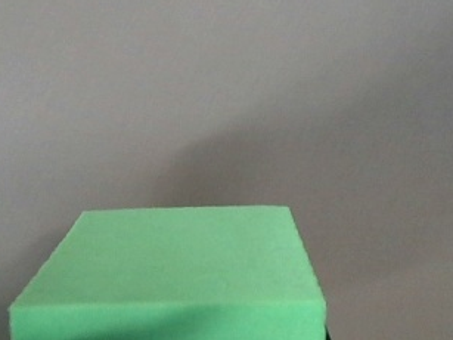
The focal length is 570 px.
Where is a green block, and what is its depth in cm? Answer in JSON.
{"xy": [168, 327], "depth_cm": 10.5}
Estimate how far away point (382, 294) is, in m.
0.230
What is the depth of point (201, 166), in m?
0.216
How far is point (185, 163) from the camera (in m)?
0.215
